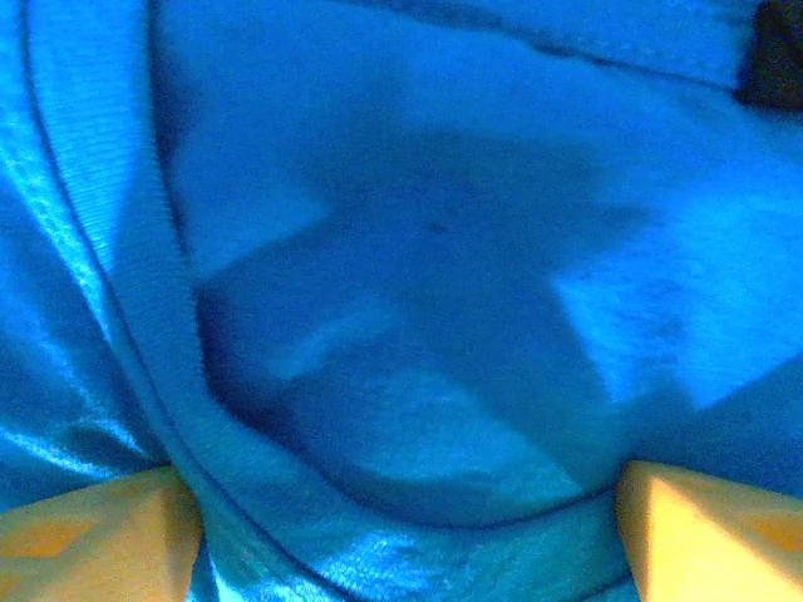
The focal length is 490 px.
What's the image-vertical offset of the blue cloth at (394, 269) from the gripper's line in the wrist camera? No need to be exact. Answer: Up: 4 centimetres
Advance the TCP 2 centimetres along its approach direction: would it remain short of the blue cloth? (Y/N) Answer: N
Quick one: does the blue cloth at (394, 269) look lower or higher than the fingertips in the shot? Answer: Higher
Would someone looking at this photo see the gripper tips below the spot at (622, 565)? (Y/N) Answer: N
